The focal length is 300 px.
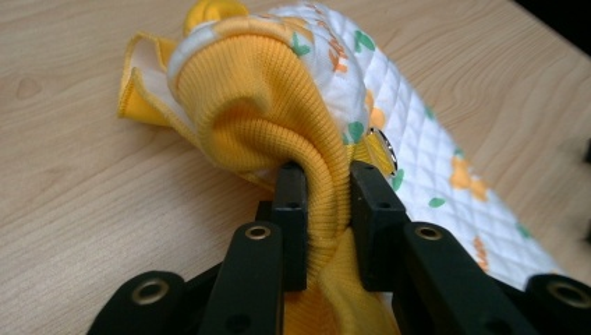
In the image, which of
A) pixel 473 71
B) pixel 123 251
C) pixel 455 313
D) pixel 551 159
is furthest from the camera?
pixel 473 71

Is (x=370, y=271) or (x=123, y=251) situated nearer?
(x=370, y=271)

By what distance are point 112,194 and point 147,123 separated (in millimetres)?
44

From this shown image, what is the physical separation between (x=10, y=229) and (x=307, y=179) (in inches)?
5.34

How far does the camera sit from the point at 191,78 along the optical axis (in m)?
0.089

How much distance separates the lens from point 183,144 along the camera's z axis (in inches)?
6.59

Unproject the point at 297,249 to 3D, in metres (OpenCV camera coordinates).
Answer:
(0.000, 0.021, 0.078)

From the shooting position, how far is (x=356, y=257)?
90mm

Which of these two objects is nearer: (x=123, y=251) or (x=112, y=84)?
(x=123, y=251)

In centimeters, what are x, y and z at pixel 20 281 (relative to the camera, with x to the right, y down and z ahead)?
(-11.3, 4.6, 12.3)

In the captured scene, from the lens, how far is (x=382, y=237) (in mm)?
77

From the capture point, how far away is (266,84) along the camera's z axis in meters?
0.090

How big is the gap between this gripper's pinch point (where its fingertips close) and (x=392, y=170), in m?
0.041

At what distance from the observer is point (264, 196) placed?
16.2 cm

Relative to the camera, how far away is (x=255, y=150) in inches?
3.92

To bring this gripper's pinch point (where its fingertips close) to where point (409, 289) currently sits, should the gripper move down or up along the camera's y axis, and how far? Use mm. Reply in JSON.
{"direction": "down", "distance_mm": 21}

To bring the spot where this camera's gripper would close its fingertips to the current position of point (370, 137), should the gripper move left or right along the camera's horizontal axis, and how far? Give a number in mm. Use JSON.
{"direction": "right", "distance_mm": 23}

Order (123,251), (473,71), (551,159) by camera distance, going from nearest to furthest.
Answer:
(123,251) < (551,159) < (473,71)

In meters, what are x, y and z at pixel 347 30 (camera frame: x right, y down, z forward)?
(0.028, -0.074, 0.163)

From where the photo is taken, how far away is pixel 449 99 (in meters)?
0.226

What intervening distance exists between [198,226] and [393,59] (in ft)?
0.623

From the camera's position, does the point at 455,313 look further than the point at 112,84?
No

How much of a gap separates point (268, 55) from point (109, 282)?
0.383ft

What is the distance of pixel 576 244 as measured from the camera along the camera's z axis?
7.26 inches

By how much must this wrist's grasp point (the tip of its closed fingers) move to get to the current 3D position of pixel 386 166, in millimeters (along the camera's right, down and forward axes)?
(31, -8, 20)

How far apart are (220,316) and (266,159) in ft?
0.201

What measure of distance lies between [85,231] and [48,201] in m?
0.024
